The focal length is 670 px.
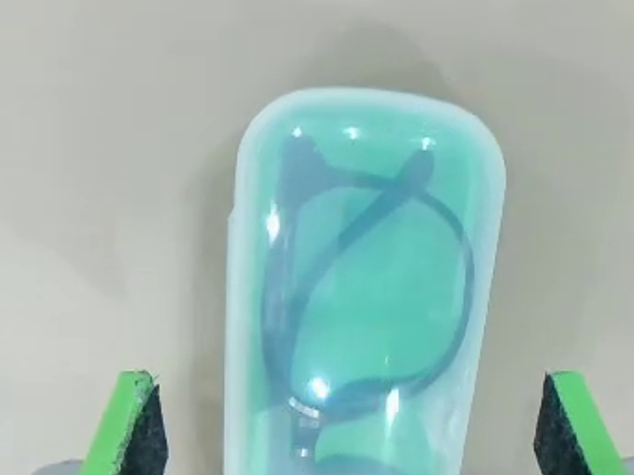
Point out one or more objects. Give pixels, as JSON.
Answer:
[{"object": "glasses case", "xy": [362, 372]}]

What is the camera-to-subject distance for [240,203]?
15.3cm

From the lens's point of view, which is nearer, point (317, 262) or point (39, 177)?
point (317, 262)

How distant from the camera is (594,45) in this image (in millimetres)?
161

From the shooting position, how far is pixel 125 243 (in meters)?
0.179

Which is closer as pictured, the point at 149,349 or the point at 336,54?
the point at 336,54

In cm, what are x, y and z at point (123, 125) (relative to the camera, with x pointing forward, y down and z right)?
(17.1, -2.9, -5.2)

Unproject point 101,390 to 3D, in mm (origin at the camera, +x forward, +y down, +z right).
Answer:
(191, 46, -65)

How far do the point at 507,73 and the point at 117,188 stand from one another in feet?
0.351

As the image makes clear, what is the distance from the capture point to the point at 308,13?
0.533 ft

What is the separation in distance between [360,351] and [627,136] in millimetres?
92

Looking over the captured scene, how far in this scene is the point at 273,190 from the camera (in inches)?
5.77

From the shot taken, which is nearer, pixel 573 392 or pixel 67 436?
pixel 573 392

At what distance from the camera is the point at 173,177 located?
0.174 metres

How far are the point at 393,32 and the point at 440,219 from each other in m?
0.051

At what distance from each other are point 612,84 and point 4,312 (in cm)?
18.5

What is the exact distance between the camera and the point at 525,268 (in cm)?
17.7

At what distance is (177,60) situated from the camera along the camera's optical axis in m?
0.166
